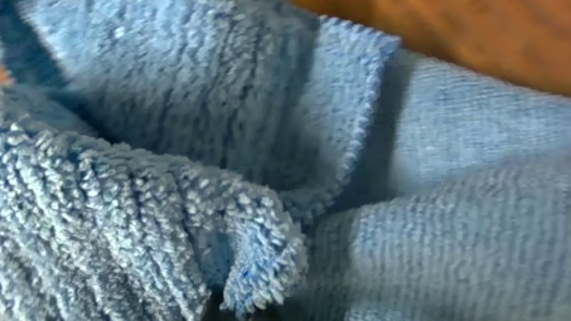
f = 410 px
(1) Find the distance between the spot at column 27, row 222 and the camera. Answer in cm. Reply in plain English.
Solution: Roughly 9 centimeters.
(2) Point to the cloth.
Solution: column 115, row 199
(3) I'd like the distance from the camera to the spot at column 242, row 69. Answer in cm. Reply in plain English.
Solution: Somewhere near 10 centimeters.
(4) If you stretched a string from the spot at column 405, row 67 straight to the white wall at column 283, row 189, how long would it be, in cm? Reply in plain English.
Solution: This image doesn't seem to have a white wall in it.
